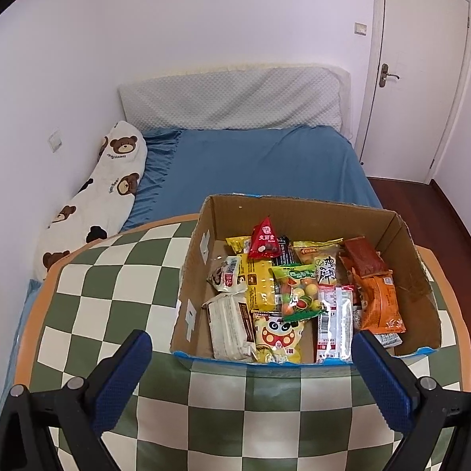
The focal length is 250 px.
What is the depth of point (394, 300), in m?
0.33
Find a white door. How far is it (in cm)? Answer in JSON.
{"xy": [419, 85], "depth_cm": 111.4}
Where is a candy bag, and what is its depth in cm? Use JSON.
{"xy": [297, 294], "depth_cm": 33.3}
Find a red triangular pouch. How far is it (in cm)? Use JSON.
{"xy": [266, 238], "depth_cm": 36.2}
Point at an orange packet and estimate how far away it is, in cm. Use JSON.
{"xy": [381, 303], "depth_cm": 31.8}
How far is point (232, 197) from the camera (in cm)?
37.5
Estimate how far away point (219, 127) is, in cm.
148.6
